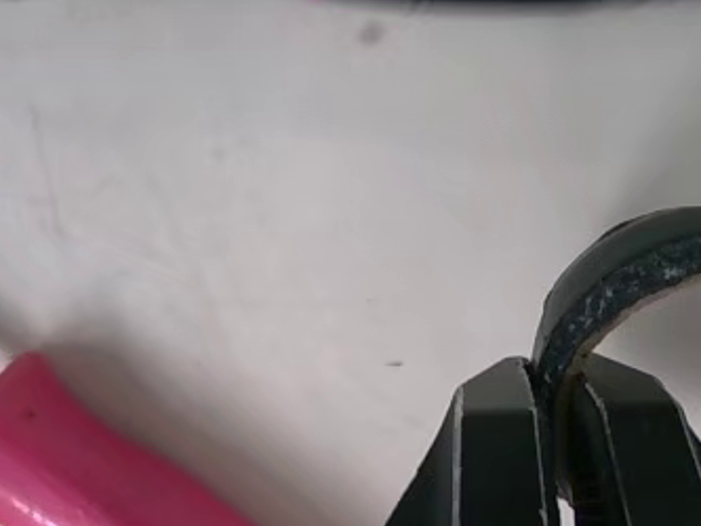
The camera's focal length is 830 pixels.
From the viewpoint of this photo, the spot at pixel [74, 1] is 0.099 metres away.
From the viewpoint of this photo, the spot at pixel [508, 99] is 0.097 metres away.
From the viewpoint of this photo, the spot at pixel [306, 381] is 0.121 metres away.
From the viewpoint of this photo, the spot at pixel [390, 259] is 0.110 metres away.
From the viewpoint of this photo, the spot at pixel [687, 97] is 0.093 metres away.
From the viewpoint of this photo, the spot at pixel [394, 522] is 0.068 metres away.
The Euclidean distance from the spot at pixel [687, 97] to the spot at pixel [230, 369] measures 0.071 metres.
